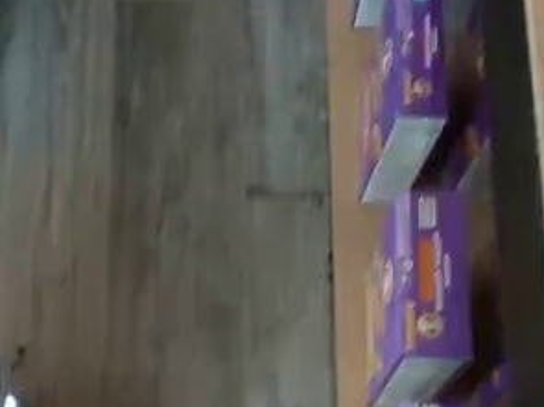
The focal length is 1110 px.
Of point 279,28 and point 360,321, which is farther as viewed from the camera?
point 279,28

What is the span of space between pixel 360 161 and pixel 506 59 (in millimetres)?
632

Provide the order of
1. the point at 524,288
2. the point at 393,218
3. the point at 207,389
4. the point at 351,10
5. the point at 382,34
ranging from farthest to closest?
the point at 351,10 → the point at 207,389 → the point at 382,34 → the point at 393,218 → the point at 524,288

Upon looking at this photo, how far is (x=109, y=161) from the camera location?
1.16 meters

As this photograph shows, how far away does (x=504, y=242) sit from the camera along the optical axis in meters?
0.45

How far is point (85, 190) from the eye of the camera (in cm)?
114.9

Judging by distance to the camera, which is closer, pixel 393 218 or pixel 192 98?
pixel 393 218

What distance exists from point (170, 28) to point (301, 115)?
176 mm

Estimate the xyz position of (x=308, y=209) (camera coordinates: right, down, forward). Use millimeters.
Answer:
(39, 6, 1158)

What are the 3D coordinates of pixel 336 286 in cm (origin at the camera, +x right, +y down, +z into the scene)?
(6.2, 8.0, 107.0)

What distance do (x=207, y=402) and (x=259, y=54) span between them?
388mm

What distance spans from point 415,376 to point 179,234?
35.0 cm

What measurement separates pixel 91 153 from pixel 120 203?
6.4cm

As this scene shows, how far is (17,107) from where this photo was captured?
3.868 ft

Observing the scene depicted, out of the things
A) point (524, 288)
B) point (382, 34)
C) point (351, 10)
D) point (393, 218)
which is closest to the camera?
point (524, 288)

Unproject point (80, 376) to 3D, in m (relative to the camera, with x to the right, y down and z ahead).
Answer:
(-0.183, 0.166, 1.077)

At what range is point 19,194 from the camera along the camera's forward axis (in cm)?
114.3

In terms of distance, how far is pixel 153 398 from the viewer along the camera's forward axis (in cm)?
107.4

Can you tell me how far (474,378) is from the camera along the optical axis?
980 millimetres

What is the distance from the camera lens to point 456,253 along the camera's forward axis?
0.86 m

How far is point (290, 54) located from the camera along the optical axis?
1.22 metres

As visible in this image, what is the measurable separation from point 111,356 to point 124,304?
5.3 centimetres

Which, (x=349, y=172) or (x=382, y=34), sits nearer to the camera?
(x=382, y=34)
